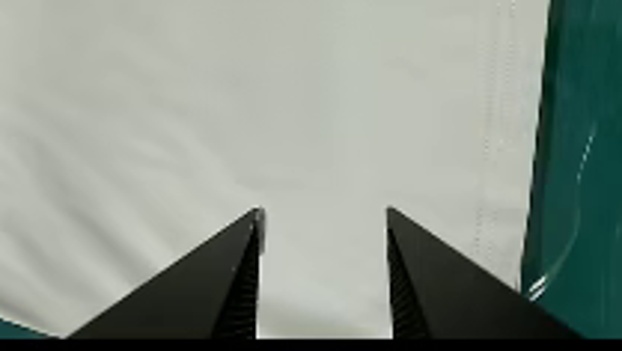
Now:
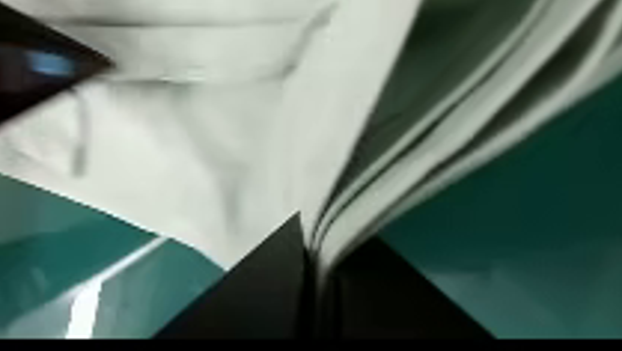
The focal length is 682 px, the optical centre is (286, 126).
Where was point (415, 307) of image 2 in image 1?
on the gripper
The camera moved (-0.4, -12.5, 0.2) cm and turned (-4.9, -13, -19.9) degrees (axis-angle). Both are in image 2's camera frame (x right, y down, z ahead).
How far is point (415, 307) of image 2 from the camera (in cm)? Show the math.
Match in image 1: it moves with the camera, so can't triangulate
Estimated depth: about 11.4 cm
